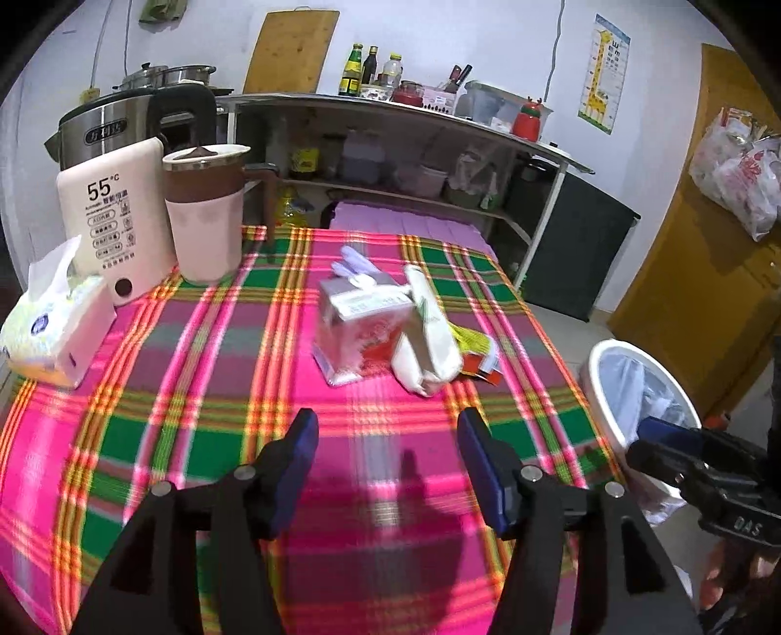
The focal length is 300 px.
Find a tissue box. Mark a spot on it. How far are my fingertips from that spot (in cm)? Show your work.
Where the fingertips would meet: pixel (385, 414), depth: about 13.1 cm
Tissue box: pixel (364, 309), depth: about 17.2 cm
Forward = object depth - fingertip depth = 17.2 - 13.1 = 4.1 cm
Right of the fingertips: about -1.2 cm
Down from the fingertips: about -5.0 cm
Straight-line distance = sqrt(forward^2 + right^2 + down^2) = sqrt(4.1^2 + (-1.2)^2 + (-5.0)^2) = 6.6 cm
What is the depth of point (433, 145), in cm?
101.8
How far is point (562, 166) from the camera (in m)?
0.696
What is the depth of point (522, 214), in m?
1.032
